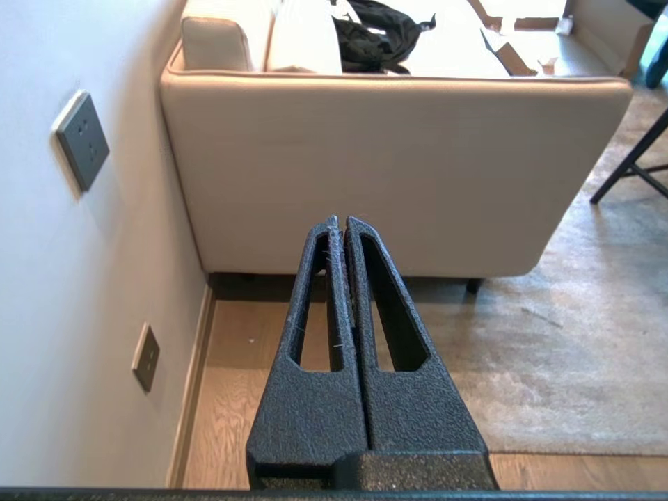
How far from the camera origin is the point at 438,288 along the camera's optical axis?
4.382 feet

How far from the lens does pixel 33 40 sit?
41.5 cm

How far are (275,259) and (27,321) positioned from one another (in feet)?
2.357

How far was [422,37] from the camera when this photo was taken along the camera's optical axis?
5.118ft

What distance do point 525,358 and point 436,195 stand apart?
0.530 m

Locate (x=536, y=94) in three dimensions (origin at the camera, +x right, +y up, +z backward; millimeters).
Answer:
(348, 269, -820)

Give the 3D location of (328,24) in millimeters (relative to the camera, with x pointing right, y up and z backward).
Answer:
(-19, 550, -1119)

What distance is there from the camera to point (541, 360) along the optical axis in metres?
1.204

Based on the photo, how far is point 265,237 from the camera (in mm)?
1053

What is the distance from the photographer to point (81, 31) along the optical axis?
50.9cm

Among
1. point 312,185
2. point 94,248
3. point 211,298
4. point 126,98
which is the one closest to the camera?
point 94,248

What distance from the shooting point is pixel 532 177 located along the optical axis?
3.130ft

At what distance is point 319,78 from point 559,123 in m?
0.444

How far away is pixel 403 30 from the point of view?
1.428m

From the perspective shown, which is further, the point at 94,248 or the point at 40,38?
the point at 94,248

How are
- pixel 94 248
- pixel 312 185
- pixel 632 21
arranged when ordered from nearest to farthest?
pixel 94 248 < pixel 312 185 < pixel 632 21

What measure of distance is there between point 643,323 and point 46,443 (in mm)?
1424

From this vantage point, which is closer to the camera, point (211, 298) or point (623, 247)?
point (211, 298)

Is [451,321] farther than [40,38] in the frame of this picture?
Yes

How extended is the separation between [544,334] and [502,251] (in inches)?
12.02

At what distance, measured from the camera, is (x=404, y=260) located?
1132 millimetres

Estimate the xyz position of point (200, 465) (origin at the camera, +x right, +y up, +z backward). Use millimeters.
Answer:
(-295, -471, -969)

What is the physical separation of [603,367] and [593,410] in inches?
5.47
